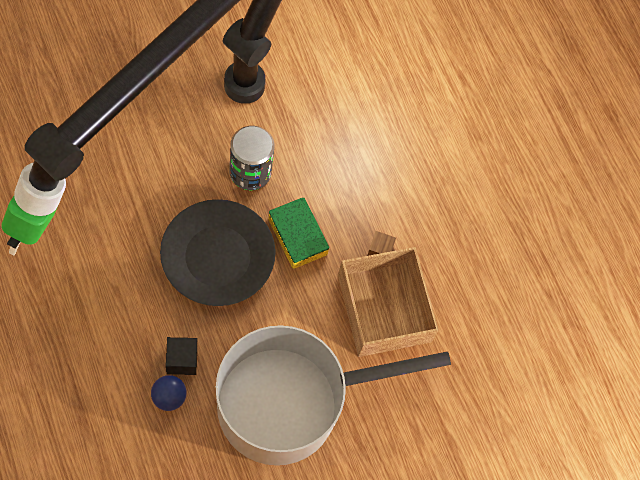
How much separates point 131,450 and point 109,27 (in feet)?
2.58

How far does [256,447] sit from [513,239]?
24.12 inches

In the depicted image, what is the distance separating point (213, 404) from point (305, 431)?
0.15 m

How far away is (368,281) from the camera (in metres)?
1.97

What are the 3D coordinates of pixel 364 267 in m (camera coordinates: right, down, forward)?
(0.076, 0.047, 1.956)

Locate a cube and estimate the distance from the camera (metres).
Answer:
[381, 243], 1.959 metres

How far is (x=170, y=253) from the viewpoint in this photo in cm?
194.1

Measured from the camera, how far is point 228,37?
1.94 meters

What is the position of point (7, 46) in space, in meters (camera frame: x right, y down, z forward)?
(-0.565, -0.350, 2.081)

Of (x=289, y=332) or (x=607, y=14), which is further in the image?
(x=607, y=14)

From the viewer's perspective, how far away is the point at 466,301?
6.474 feet

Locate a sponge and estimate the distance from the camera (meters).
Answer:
(298,232), 1.957 meters

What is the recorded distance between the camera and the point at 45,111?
2039mm

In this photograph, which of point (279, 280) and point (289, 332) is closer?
point (289, 332)

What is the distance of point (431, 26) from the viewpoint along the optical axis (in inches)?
85.81

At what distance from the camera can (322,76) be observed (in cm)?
211.7

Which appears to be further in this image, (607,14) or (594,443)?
(607,14)

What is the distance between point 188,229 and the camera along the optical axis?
196.7 cm

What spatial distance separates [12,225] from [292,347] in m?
0.49
